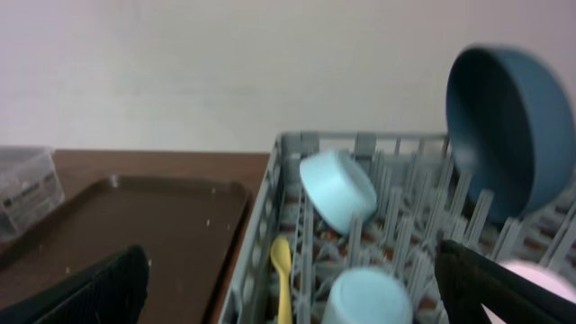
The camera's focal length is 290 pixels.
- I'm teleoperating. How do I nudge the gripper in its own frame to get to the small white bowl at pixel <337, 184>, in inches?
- Move the gripper 2.4 inches to the right, 3.9 inches down and 9.2 inches forward.
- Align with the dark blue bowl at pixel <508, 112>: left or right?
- Right, judging by the image.
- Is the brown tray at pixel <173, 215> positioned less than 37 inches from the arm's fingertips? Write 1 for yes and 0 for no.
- 1
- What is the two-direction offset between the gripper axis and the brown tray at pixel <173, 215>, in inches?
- To center the brown tray at pixel <173, 215> on the tool axis, the gripper moves 7.1 inches to the left and 7.9 inches down.
